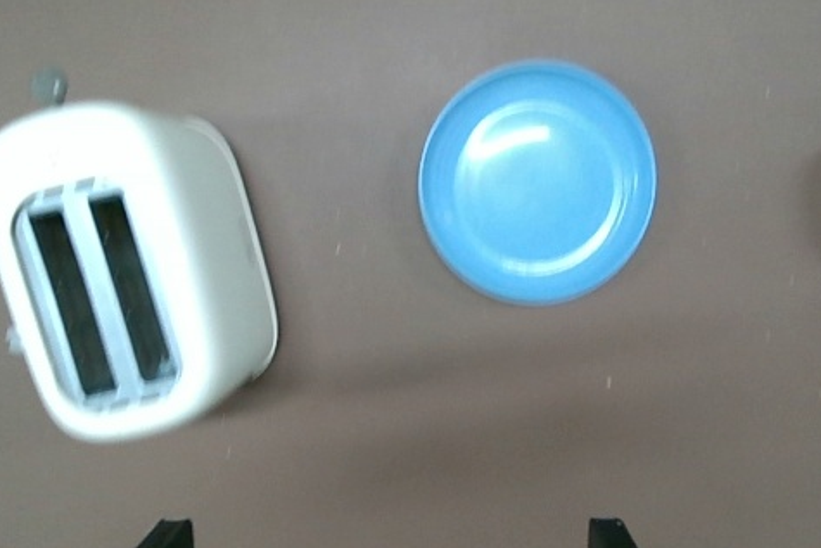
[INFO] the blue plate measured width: 19.5 cm
